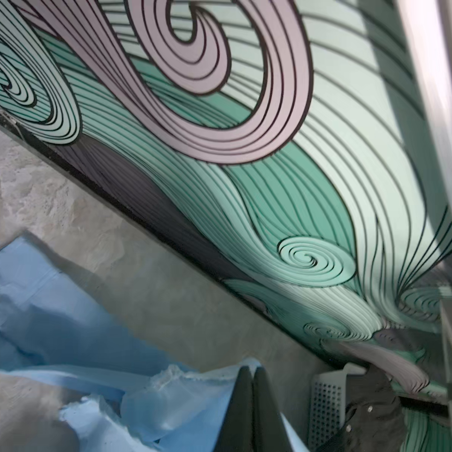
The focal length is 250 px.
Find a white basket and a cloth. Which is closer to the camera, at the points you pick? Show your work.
White basket: at (328, 399), depth: about 59.7 cm
Cloth: at (9, 316), depth: about 25.7 cm
Compare the depths: 25.7 < 59.7
Answer: cloth
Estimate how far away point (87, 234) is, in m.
0.335
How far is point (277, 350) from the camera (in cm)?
58.1
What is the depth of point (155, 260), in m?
0.399
